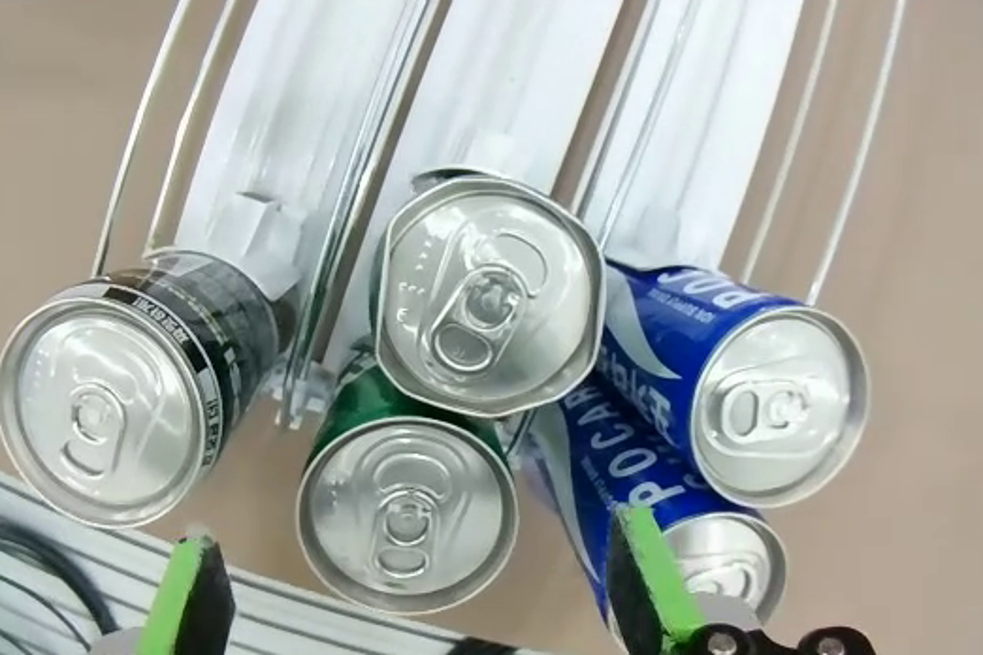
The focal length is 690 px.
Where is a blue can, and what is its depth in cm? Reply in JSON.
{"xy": [741, 373], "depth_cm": 15.1}
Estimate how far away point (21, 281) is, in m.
0.260
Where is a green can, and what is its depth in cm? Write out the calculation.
Position in the image: (405, 522)
Opposite edges: (312, 454), (515, 533)
Size in the image = √((515 − 312)² + (533 − 454)²) = 218 px
Actual size ≈ 5.0 cm
Depth = focal length × actual size / size in the image = 690 × 5.0 / 218 = 15.8 cm
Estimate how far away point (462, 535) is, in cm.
15.3
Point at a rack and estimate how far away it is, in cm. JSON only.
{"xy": [607, 44], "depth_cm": 25.7}
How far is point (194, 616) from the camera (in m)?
0.109
